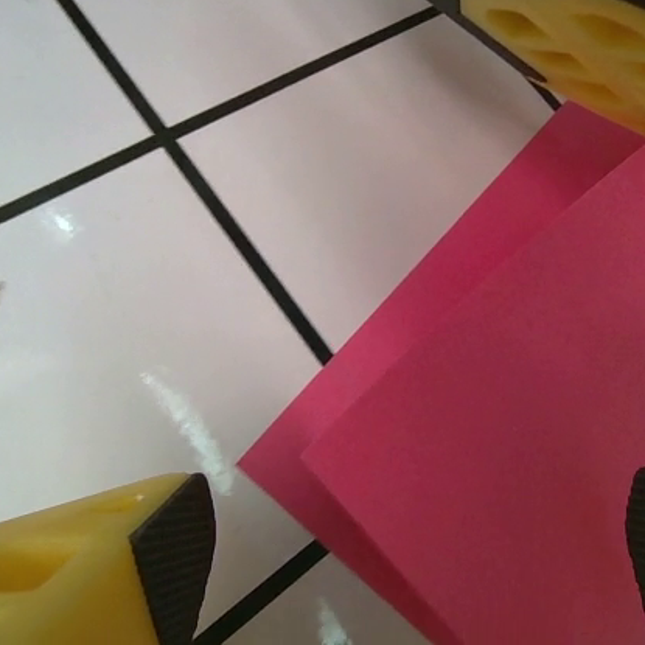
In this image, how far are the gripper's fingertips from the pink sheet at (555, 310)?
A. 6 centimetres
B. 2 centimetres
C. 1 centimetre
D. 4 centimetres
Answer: D.
